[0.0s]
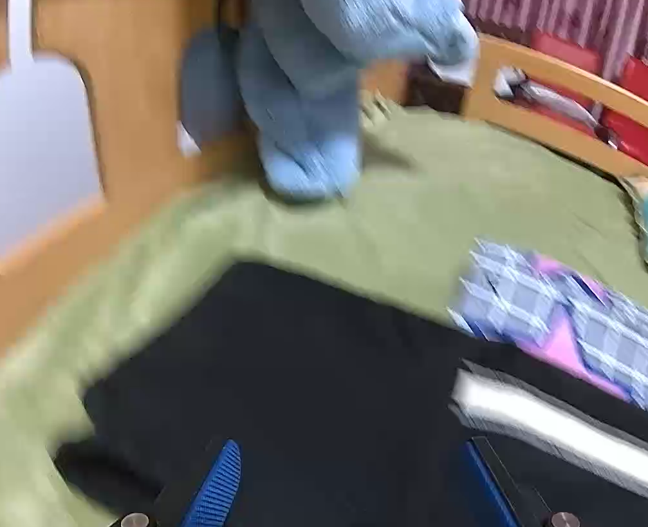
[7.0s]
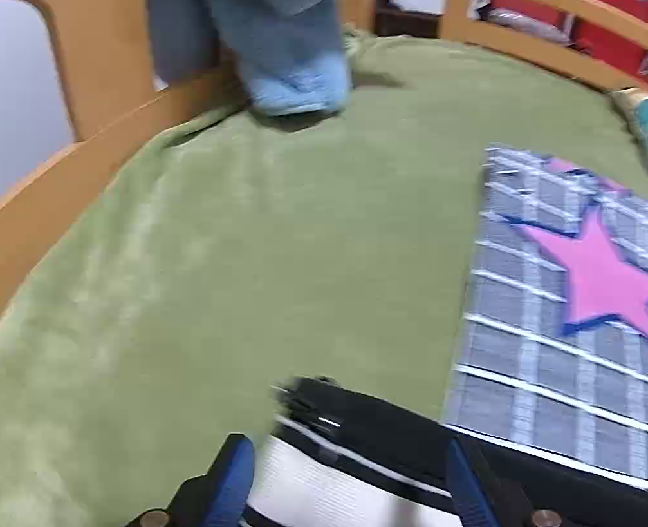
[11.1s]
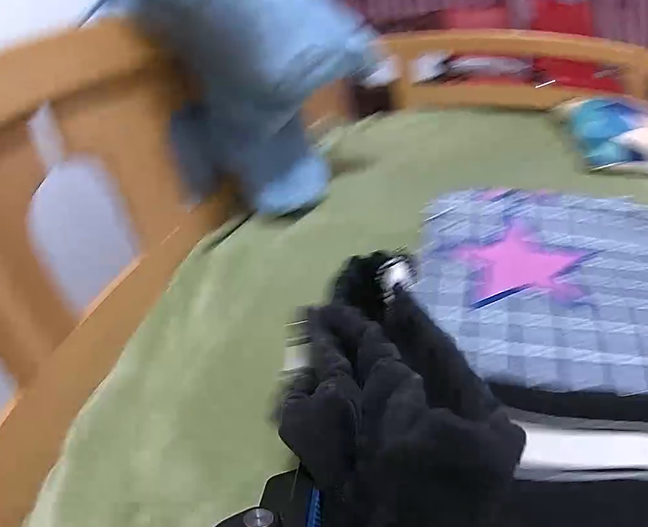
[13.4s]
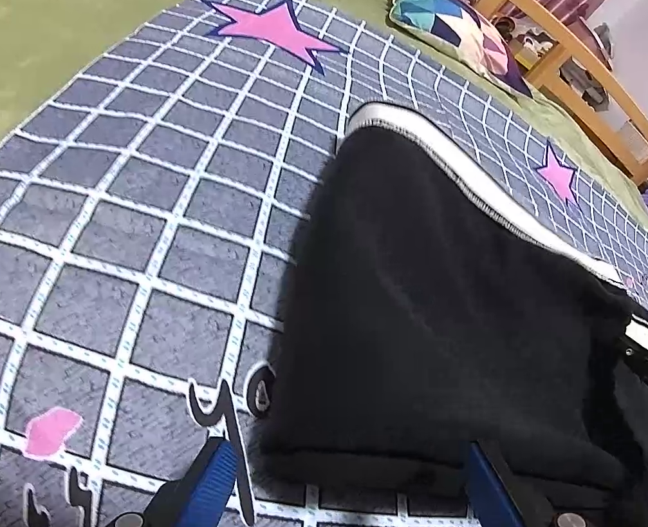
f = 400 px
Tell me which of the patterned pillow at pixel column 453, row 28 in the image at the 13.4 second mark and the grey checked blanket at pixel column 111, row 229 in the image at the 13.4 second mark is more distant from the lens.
The patterned pillow.

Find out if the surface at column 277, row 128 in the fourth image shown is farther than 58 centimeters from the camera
No.

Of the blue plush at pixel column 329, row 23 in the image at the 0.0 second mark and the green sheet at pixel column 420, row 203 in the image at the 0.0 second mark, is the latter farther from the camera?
Yes.

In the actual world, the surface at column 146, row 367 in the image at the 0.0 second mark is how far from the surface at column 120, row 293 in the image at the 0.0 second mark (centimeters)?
Around 9.9 centimeters.

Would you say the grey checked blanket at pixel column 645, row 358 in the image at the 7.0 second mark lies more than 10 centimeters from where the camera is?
Yes.

